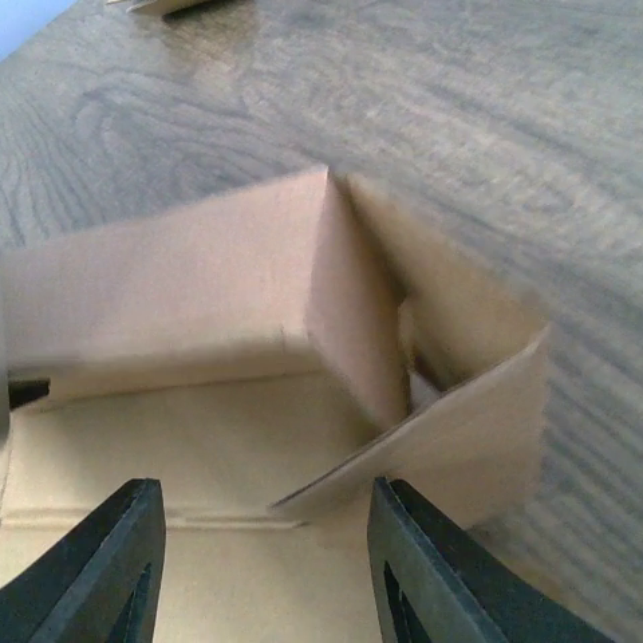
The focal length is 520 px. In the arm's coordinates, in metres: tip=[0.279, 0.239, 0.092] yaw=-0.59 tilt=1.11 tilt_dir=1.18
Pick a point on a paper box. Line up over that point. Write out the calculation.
Paper box: pixel (235, 315)
Going straight down, the gripper lands at: (365, 585)
Error right in the picture ≈ 0.004 m
Error up in the picture ≈ 0.026 m
Picture right, in the arm's axes = (cos(yaw), sin(yaw)) = (cos(-0.59), sin(-0.59)) = (0.831, -0.556)
Picture up, in the arm's axes = (-sin(yaw), cos(yaw)) = (0.556, 0.831)
Move = error right * picture right + error up * picture up = 0.004 * (0.831, -0.556) + 0.026 * (0.556, 0.831) = (0.018, 0.019) m
Goal = tip + move = (0.279, 0.239) + (0.018, 0.019) = (0.297, 0.258) m
Distance to move = sqrt(0.018^2 + 0.019^2) = 0.026 m
Lined up before moving (within 0.02 m)? 0.026 >= 0.02, so no
